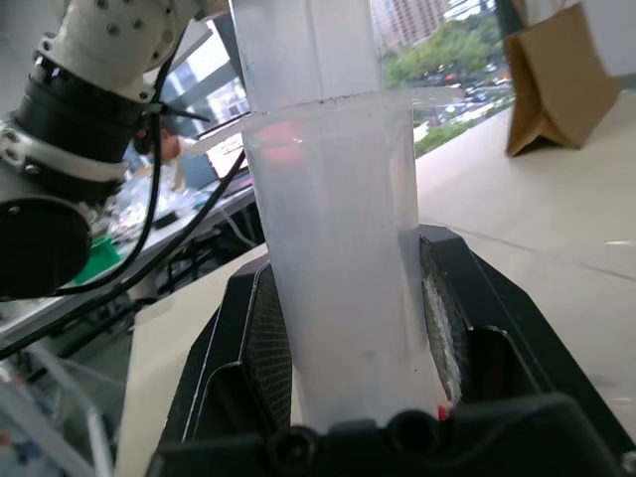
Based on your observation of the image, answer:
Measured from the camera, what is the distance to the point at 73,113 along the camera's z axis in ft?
0.667

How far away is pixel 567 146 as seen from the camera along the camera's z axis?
579mm

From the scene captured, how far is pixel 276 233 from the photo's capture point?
7.9cm

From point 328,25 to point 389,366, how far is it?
71mm

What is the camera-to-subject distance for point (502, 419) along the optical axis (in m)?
0.055

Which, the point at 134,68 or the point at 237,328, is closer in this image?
the point at 237,328

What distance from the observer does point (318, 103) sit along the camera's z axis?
7.5cm

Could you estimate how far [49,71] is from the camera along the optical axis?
19.6cm

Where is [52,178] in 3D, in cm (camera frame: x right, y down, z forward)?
(-14.2, -3.3, 21.2)

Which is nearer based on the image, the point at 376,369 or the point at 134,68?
the point at 376,369

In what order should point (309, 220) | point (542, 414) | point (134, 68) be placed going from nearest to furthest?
point (542, 414) → point (309, 220) → point (134, 68)

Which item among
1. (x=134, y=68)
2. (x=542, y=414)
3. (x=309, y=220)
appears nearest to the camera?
(x=542, y=414)

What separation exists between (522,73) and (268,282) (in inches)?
21.08

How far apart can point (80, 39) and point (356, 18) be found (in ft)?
0.559

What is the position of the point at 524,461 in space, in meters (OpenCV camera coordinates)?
(0.027, 0.029, 0.050)

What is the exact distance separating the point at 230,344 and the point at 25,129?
0.210 metres

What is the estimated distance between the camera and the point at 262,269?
0.270ft

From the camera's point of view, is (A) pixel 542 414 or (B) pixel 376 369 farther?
(B) pixel 376 369

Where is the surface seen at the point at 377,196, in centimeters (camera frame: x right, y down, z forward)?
(1.3, -0.8, 7.6)

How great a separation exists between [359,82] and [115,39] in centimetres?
16.6

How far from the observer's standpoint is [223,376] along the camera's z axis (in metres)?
0.061

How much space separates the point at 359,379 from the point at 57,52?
8.28 inches

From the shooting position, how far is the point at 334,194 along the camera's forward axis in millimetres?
75
